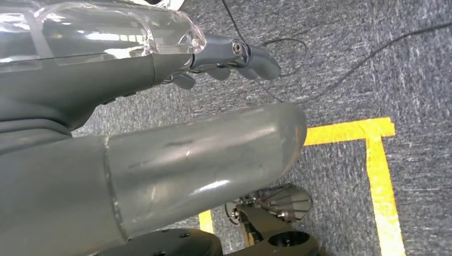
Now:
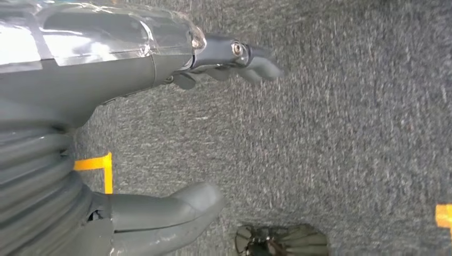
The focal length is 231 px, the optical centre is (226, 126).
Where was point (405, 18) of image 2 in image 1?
out of view
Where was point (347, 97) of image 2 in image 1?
[324, 59]
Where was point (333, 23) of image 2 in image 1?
out of view
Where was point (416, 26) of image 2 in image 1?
out of view
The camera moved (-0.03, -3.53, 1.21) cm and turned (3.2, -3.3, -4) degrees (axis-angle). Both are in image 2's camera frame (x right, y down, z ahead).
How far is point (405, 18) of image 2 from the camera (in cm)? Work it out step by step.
Match in image 1: out of view, so can't triangulate
Depth by eye ≈ 39.1 cm
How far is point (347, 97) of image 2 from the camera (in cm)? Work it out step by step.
Match in image 1: (324, 59)
Lens distortion: small
Corrected for the turn = (324, 59) rotated by (-3.2, 3.3, 4) degrees = (343, 79)
Parallax in y = 79 − 97 = -18 px
Pixels from centre = 79 − 126 = -47 px
Depth = (focal length × move down − pixels from centre × move ahead) ÷ parallax = (231 × (-3.53) − (-47) × 1.21) ÷ (-18) = (-815.43 − (-56.87)) ÷ (-18) = -758.56 ÷ (-18) = 42.1 cm
